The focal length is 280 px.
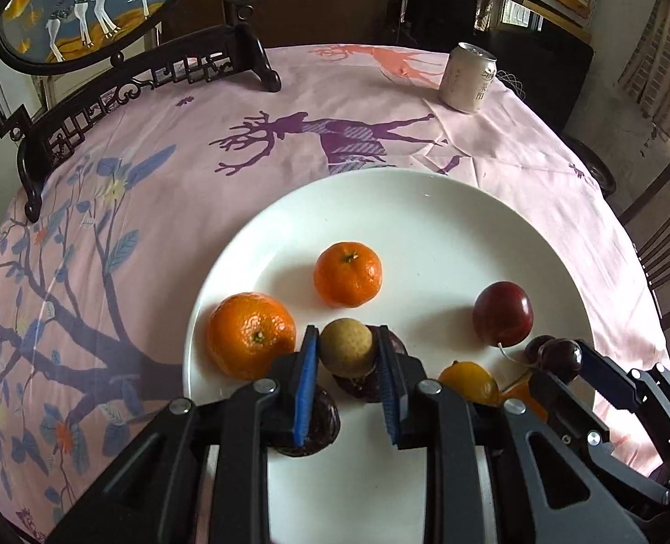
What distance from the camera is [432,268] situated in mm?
183

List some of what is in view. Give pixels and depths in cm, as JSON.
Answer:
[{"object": "drink can", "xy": [468, 77], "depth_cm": 25.8}, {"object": "tan longan", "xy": [347, 346], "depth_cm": 10.9}, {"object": "red plum", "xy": [503, 313], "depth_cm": 13.6}, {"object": "white plate", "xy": [438, 226], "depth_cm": 19.2}]

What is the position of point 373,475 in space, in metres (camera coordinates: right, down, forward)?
(0.020, 0.112, 0.125)

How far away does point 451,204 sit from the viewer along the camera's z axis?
18.9cm

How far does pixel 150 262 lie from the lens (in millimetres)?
179

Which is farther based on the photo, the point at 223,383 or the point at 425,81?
the point at 425,81

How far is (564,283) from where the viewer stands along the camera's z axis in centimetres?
15.6

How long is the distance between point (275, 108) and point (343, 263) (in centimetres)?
22.9

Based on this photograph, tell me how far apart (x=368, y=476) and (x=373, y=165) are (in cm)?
22.7

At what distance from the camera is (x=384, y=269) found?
0.180 m

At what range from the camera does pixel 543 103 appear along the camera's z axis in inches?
33.37

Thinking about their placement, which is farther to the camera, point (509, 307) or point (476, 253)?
point (476, 253)

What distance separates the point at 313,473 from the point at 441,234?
0.574 feet

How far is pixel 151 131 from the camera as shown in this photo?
25.6 cm

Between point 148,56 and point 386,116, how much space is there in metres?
0.311

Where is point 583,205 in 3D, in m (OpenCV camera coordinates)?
(0.295, -0.076, 0.232)

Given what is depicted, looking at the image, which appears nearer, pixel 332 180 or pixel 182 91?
pixel 332 180

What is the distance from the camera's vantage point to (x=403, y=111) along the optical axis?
28.4 centimetres
